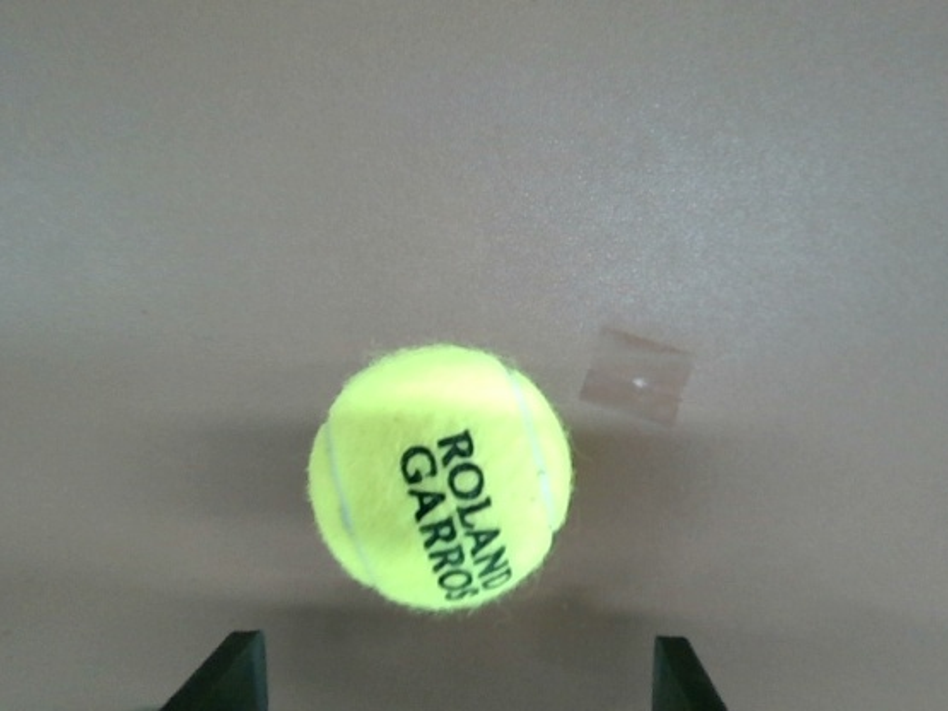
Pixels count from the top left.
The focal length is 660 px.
I want to know the distance between the gripper fingertips and the ball. [cm] Roughly 4.9 cm
